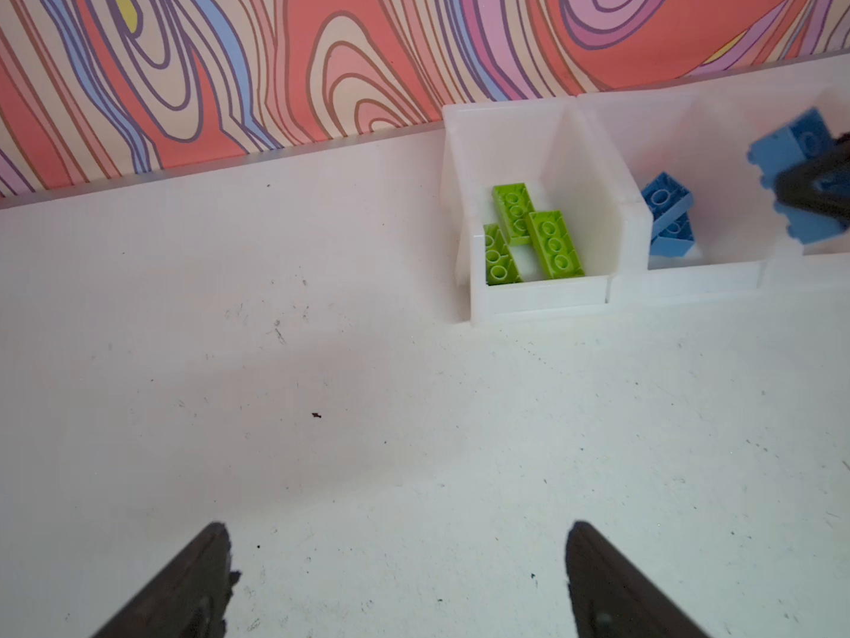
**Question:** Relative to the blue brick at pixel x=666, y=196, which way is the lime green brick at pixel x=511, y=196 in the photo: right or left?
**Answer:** left

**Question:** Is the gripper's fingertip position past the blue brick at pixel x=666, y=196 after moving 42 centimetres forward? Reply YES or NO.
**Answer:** YES

